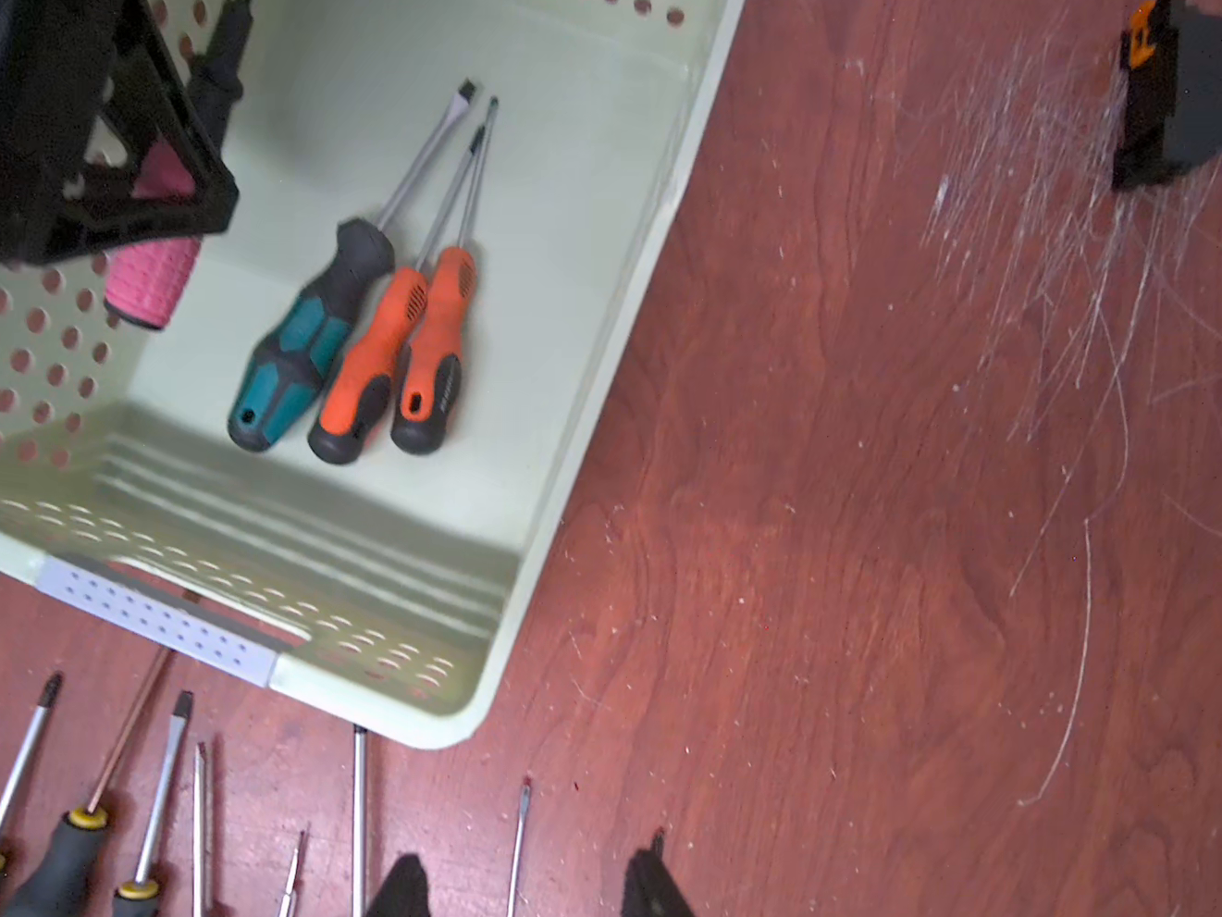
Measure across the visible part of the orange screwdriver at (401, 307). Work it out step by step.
True size ≈ 15.5 cm
Opposite edges: (329, 462), (483, 135)
Size in the image = √((483 - 329)² + (462 - 135)²) = 361 px
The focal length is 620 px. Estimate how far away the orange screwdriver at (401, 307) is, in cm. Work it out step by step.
Depth = focal length · true size / size in the image = 620 · 15.5 / 361 = 26.6 cm
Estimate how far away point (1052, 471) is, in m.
0.271
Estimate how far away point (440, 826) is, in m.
0.265
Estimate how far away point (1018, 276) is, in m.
0.276
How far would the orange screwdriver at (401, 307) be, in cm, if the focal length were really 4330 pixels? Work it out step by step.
Depth = focal length · true size / size in the image = 4330 · 15.5 / 361 = 185.9 cm
